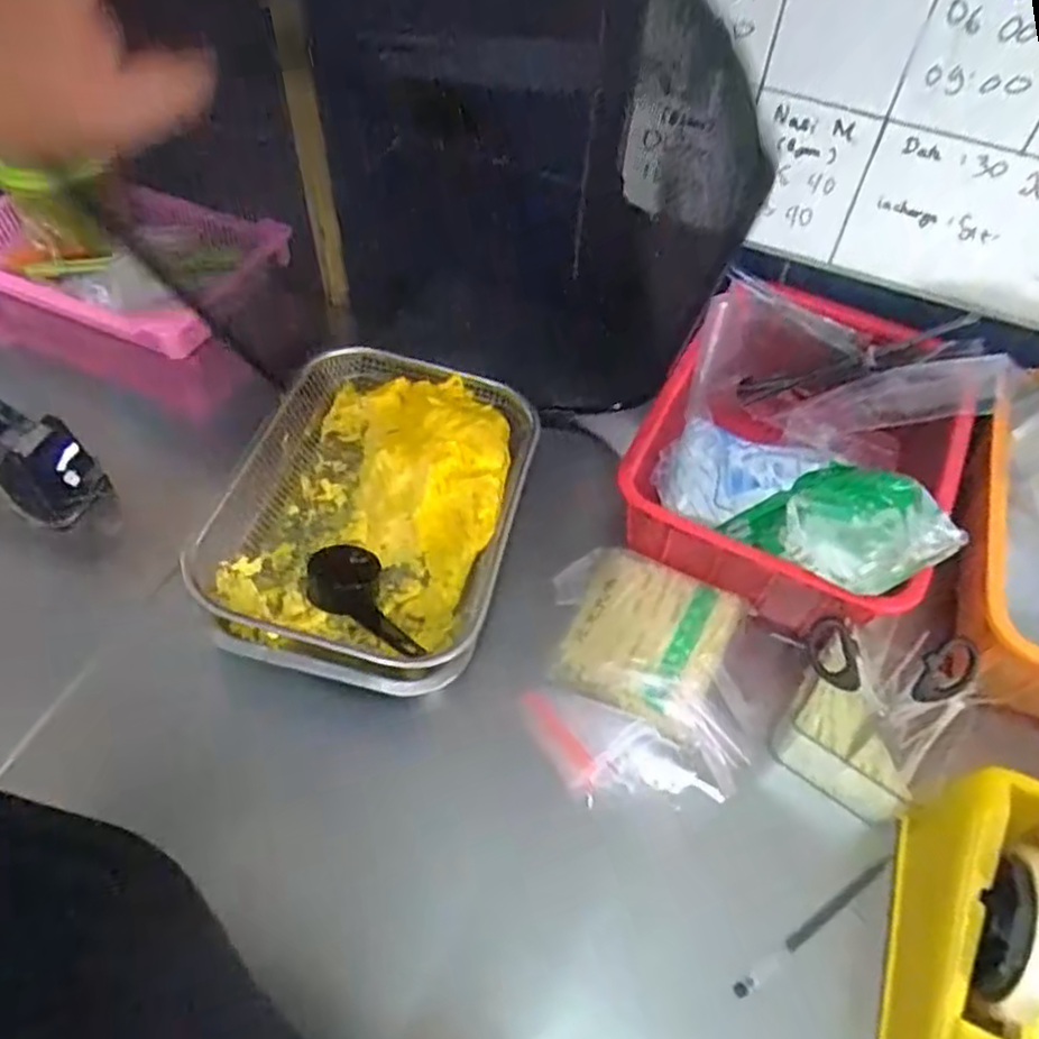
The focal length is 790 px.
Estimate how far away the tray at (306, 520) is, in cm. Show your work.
Opposite edges: (402, 356), (308, 674)
Real span ≈ 27.3 cm
Apparent span = √((402 − 308)² + (674 − 356)²) = 332 px
Distance from the camera = focal length × real span ÷ apparent span = 790 × 27.3 ÷ 332 = 65.0 cm
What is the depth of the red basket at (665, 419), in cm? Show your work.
Opposite edges: (641, 421), (933, 578)
Real span ≈ 27.1 cm
Apparent span = √((933 − 641)² + (578 − 421)²) = 332 px
Distance from the camera = focal length × real span ÷ apparent span = 790 × 27.1 ÷ 332 = 64.5 cm
